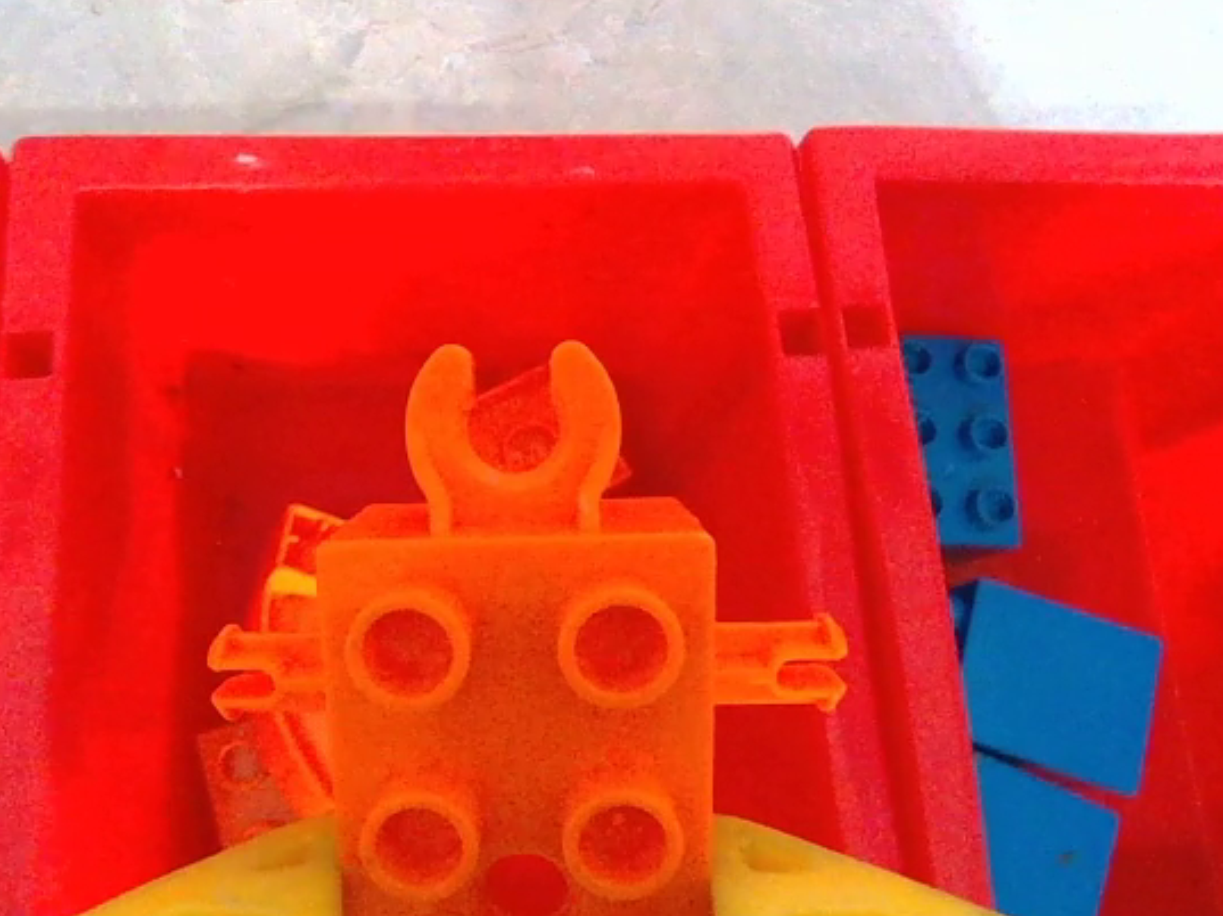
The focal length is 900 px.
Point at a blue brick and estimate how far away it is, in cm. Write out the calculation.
Location: (957, 377)
Endpoints: (951, 338), (974, 549)
Span in pixels = √((974 - 951)² + (549 - 338)²) = 212 px
Actual span ≈ 4.7 cm
Distance = focal length · actual span / span in pixels = 900 · 4.7 / 212 = 20.0 cm
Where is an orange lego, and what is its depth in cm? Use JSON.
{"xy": [518, 661], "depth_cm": 7.2}
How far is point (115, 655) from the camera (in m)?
0.136
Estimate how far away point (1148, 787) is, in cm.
20.2
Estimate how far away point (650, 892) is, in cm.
7.2
